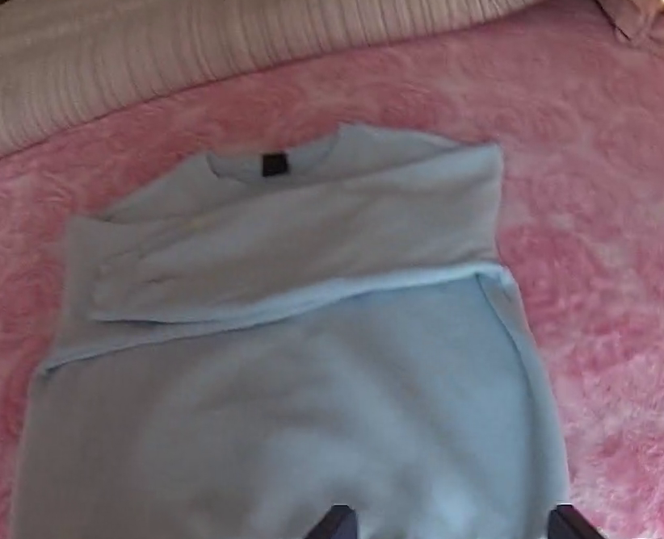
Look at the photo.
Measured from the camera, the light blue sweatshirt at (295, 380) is 0.460 m away.
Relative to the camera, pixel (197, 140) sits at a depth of 0.745 m.
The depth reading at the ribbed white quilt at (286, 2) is 0.787 m.
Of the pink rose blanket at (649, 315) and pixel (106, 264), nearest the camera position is the pink rose blanket at (649, 315).
